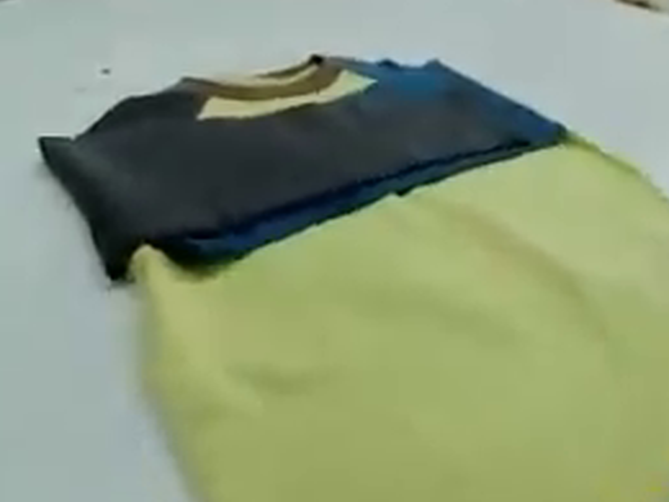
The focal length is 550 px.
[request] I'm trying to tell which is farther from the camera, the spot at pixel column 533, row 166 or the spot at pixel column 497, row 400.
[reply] The spot at pixel column 533, row 166 is farther.
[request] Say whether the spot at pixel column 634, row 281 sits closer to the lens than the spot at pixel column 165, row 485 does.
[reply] Nope.
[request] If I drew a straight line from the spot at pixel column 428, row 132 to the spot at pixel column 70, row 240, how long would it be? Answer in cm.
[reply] I get 23.0 centimeters.
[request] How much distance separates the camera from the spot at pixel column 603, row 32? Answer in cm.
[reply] Roughly 76.4 centimeters.
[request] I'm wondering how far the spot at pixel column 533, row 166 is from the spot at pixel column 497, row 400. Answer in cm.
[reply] The distance is about 20.3 centimeters.
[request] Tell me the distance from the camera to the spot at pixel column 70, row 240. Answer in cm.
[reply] Around 25.1 centimeters.
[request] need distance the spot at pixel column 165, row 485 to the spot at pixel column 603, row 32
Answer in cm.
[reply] roughly 89.3 centimeters
